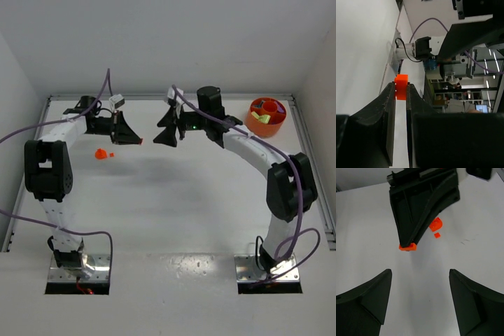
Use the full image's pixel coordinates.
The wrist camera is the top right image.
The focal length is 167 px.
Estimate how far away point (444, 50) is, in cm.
19.0
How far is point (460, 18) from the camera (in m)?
0.234
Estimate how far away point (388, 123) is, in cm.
9.3
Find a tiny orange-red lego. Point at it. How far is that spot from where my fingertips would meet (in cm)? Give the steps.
Where the fingertips would meet: at (401, 87), depth ≈ 14.9 cm
Tiny orange-red lego: at (401, 86), depth ≈ 14.0 cm
Ahead = object depth - fingertip depth = 14.0 - 14.9 = -0.9 cm
Right of the fingertips ≈ 0.1 cm
Down from the fingertips ≈ -0.1 cm
Total distance = √(ahead² + right² + down²) = √((-0.9)² + 0.1² + (-0.1)²) = 0.9 cm
